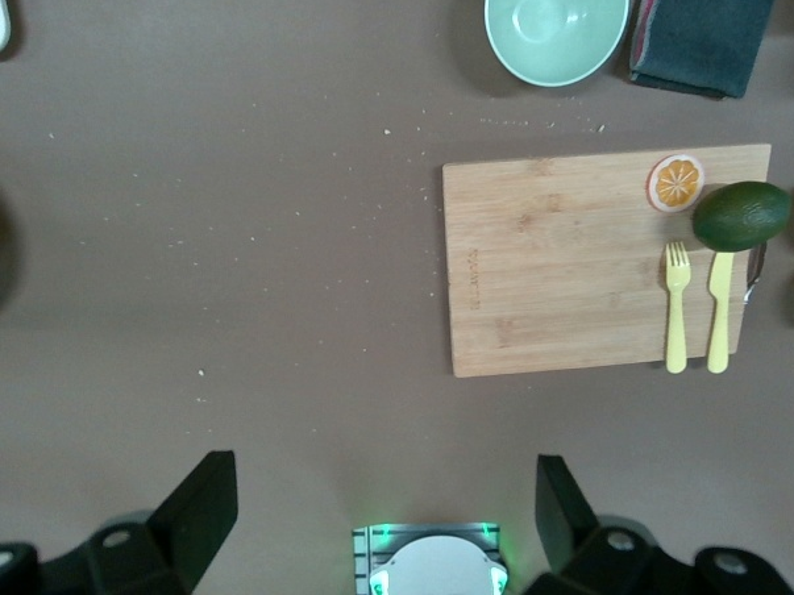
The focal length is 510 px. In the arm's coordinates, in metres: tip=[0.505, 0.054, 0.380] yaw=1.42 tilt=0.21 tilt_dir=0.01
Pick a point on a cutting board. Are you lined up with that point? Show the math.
Cutting board: pixel (557, 240)
Going straight down, the gripper lands at: (397, 219)
Gap right in the image ≈ 0.165 m
Gap up in the image ≈ -0.020 m
Image right, in the arm's axes = (cos(yaw), sin(yaw)) = (cos(1.42), sin(1.42)) = (0.150, 0.989)
Image up, in the arm's axes = (-sin(yaw), cos(yaw)) = (-0.989, 0.150)
Move = gap right × image right + gap up × image up = 0.165 × (0.150, 0.989) + (-0.020) × (-0.989, 0.150) = (0.045, 0.160) m
Goal = tip + move = (0.505, 0.054) + (0.045, 0.160) = (0.550, 0.214) m
Length of the move = √(0.045² + 0.160²) = 0.166 m
Lined up (within 0.02 m)? 0.166 ≥ 0.02, so no
